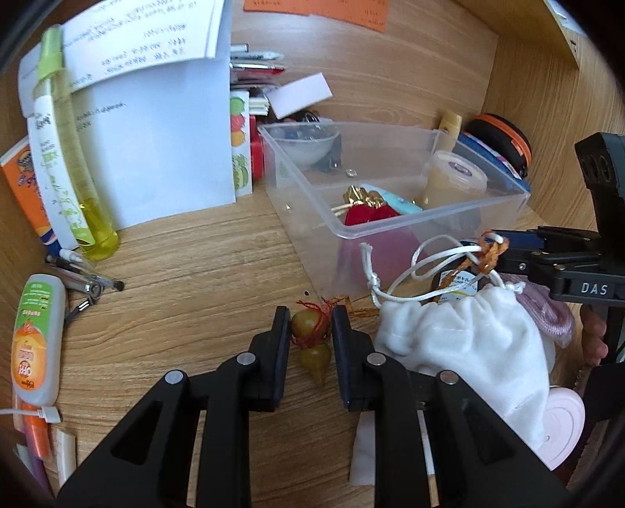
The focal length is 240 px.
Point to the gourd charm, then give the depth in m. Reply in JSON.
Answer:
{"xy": [311, 340], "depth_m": 0.119}

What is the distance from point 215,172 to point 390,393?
217 mm

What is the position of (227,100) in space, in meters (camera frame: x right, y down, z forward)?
(-0.070, -0.125, 0.159)

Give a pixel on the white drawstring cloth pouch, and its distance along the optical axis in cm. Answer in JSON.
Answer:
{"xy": [461, 336], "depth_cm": 8.0}

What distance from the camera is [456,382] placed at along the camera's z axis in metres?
0.06

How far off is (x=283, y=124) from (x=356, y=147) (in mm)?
95

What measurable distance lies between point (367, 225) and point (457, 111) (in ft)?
1.63

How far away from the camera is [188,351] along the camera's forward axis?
124 mm

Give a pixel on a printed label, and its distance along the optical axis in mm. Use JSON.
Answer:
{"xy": [455, 282], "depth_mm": 135}

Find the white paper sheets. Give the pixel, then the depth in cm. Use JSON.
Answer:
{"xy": [156, 129], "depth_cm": 15.0}

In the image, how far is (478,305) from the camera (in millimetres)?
84

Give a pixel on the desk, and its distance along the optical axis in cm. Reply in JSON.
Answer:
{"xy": [195, 274], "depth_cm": 16.6}

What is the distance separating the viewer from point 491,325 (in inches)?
2.96

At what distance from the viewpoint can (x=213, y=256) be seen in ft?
0.59

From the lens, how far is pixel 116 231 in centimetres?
18.6

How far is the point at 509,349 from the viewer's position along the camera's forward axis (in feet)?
0.22

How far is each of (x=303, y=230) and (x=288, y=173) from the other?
0.04 m

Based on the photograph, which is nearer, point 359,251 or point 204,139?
point 359,251

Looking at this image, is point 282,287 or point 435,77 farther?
point 435,77

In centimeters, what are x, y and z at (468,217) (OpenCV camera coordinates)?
(11.1, -2.6, 14.4)

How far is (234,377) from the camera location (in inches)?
2.61

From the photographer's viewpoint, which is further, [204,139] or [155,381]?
[204,139]
